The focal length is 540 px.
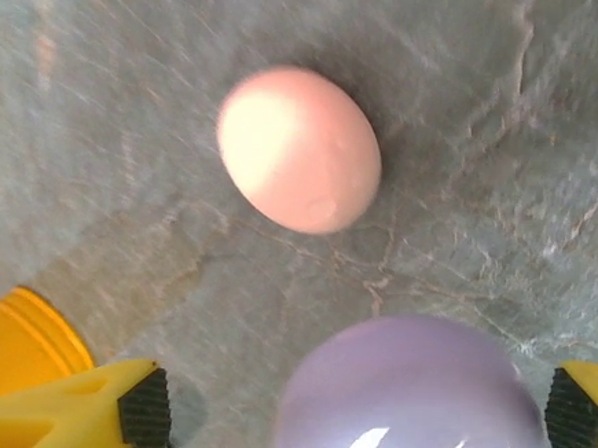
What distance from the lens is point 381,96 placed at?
139 millimetres

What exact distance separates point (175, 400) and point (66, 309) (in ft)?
0.337

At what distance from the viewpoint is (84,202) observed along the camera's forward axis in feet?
0.931

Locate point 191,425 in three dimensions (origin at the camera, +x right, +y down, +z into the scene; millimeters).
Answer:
(-72, 137, 387)

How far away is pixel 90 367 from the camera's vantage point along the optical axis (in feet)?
1.412

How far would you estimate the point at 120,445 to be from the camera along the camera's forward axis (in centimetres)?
8.3

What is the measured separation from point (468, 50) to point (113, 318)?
0.301 meters

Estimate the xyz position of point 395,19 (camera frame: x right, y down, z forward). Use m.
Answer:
(0.023, -0.049, 0.124)

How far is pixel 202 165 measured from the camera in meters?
0.204

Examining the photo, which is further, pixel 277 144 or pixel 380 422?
pixel 277 144

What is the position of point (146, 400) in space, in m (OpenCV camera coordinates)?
(-0.024, 0.028, 0.091)

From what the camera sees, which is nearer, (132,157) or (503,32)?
(503,32)

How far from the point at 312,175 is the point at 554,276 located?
7.0 cm

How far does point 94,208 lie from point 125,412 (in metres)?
0.215

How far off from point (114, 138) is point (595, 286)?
0.189m

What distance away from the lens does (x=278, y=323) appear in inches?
9.38

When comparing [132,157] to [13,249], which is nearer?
[132,157]

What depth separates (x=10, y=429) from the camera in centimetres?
7.8

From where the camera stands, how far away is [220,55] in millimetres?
166

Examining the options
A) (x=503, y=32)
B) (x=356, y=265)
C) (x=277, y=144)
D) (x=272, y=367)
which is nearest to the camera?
(x=503, y=32)

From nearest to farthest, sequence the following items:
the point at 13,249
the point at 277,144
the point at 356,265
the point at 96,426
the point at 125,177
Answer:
the point at 96,426 → the point at 277,144 → the point at 356,265 → the point at 125,177 → the point at 13,249

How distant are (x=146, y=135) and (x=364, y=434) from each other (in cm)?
16.1

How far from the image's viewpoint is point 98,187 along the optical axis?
0.265 m
